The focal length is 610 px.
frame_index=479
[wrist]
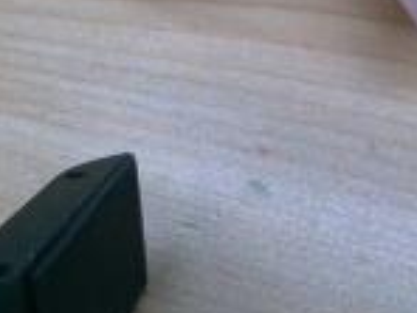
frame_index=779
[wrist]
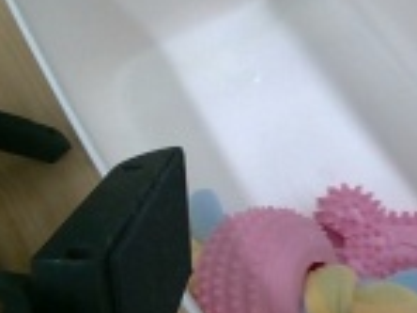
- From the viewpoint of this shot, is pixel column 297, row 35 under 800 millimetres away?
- Yes.
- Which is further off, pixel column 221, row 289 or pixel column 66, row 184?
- Pixel column 66, row 184.
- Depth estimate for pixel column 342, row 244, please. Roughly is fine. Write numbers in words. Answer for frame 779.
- Two hundred sixty-five millimetres.
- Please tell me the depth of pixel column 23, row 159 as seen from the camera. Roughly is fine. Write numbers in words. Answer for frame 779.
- Three hundred thirty-eight millimetres.
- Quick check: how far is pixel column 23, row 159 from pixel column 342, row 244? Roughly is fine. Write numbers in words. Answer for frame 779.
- One hundred seventy-three millimetres.
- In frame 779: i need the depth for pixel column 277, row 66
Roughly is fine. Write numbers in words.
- Three hundred forty-three millimetres.
